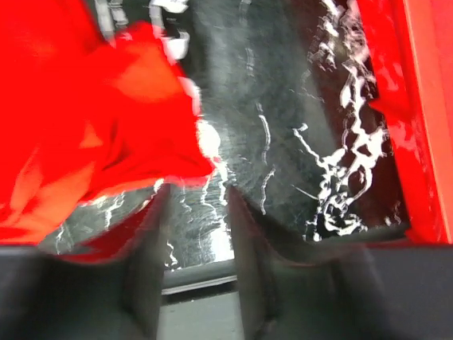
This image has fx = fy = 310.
Input: gripper pushed 4 cm where it points... still short of the red cloth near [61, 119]?
Output: Yes.
Input: Estimate the left/right move needed to align the gripper with the red cloth. I need it in centimetres. Use signs: + is right.
Output: -9.4
